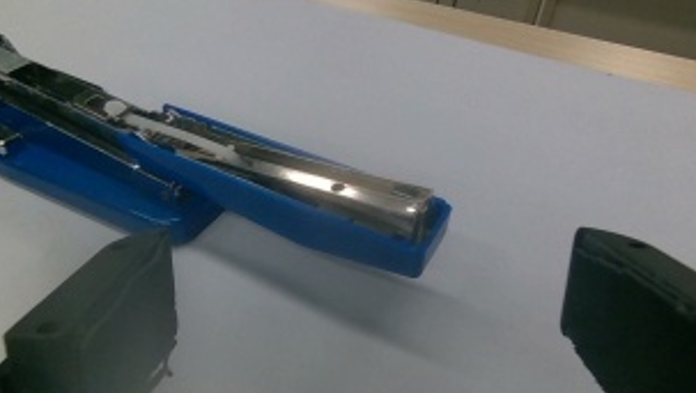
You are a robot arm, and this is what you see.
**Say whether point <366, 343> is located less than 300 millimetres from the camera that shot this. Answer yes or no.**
Yes.

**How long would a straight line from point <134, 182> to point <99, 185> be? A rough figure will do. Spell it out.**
Fifteen millimetres.

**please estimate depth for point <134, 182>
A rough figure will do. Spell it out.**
One hundred seventy-nine millimetres.

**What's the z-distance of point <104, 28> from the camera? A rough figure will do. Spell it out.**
Three hundred eight millimetres.

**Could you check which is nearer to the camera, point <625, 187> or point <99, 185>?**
Point <99, 185>.

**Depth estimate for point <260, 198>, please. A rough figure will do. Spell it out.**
One hundred fifty-two millimetres.

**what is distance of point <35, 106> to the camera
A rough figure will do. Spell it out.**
One hundred ninety-three millimetres.

